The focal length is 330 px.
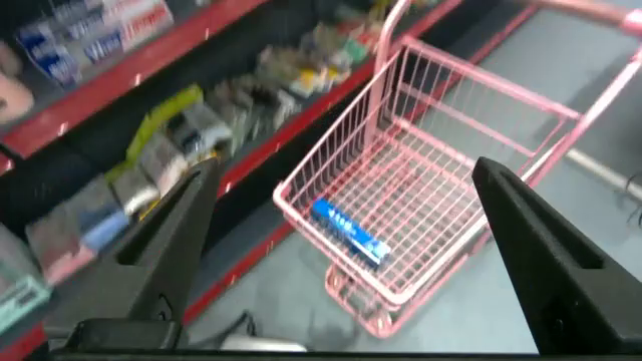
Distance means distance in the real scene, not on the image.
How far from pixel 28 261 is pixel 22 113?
500 mm

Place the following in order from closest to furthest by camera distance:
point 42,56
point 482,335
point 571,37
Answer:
point 42,56 < point 482,335 < point 571,37

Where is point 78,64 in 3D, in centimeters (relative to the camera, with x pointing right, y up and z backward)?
(-41.9, 21.0, -58.1)

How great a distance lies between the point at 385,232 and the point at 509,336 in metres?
0.541

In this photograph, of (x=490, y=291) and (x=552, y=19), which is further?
(x=552, y=19)

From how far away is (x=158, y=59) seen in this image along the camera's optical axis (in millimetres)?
633

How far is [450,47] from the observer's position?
1.532 meters

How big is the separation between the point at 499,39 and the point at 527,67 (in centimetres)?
19.3

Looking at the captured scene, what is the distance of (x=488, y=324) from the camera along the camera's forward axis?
1144mm

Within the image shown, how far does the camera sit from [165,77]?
993mm

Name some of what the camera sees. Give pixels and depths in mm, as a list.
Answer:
- blue strip (349,229): 708 mm

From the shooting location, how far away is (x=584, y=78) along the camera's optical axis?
1.493m

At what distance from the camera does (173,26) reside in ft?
2.083

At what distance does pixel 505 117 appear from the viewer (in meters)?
1.502

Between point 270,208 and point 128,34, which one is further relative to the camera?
point 270,208

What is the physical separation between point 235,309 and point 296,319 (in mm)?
248

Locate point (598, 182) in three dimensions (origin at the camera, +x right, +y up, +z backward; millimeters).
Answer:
(1120, 5, -1286)

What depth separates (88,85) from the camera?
589mm
